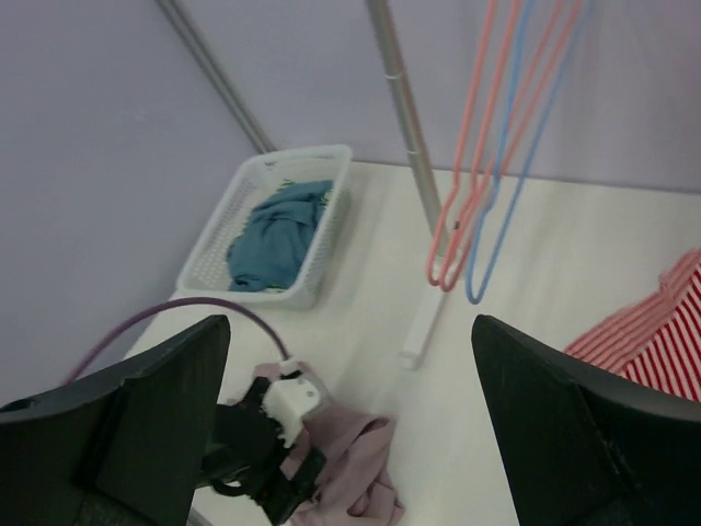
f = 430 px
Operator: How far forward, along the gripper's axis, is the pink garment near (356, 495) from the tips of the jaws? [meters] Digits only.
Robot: 0.04
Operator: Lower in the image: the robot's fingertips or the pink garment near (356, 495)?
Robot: the pink garment near (356, 495)
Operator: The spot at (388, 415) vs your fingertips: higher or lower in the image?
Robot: lower
